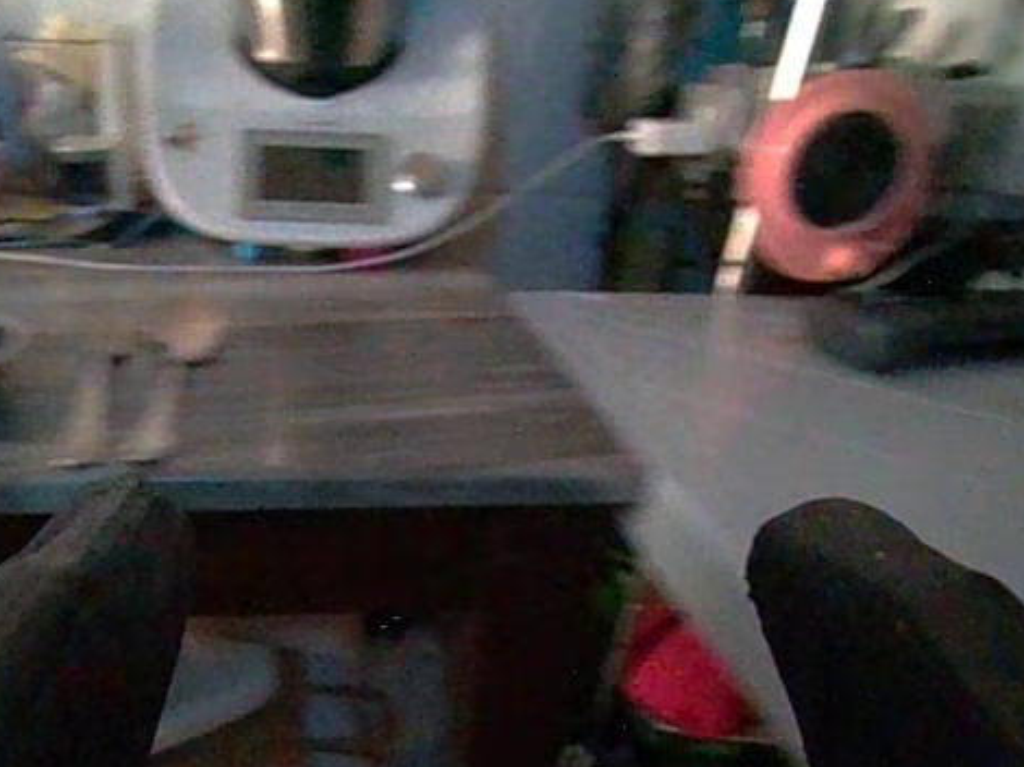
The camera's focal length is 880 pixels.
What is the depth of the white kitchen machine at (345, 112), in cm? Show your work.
Real size ≈ 30.4 cm
Edges: (140, 112), (493, 112)
Size in the image = 493 − 140 = 353 px
Depth = focal length × real size ÷ size in the image = 880 × 30.4 ÷ 353 = 75.8 cm
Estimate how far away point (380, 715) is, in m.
0.86
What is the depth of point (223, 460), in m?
0.40
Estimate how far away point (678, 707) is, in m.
0.90
